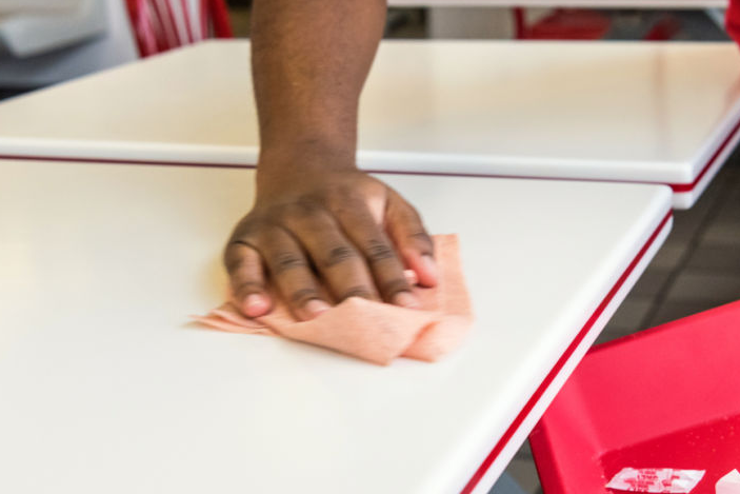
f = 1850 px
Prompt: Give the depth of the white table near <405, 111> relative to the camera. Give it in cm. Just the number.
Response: 137.0

